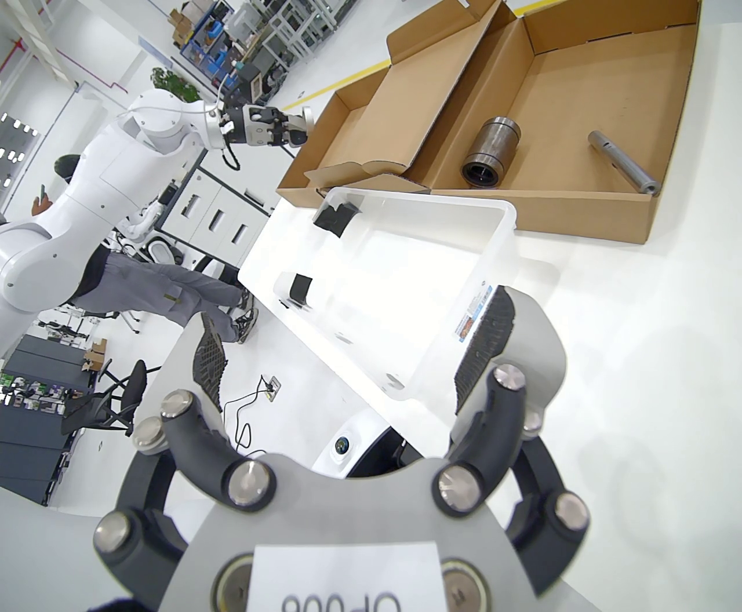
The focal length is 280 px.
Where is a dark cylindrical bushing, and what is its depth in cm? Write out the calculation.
Location: (490, 153)
Edges: (473, 143), (511, 163)
Span in pixels = √((511 − 473)² + (163 − 143)²) = 43 px
Physical span ≈ 5.5 cm
Depth = focal length × physical span / span in pixels = 280 × 5.5 / 43 = 35.8 cm
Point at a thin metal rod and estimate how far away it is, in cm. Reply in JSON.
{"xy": [624, 160], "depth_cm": 23.6}
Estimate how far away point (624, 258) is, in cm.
23.9
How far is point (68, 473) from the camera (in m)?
3.971
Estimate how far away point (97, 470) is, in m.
2.972
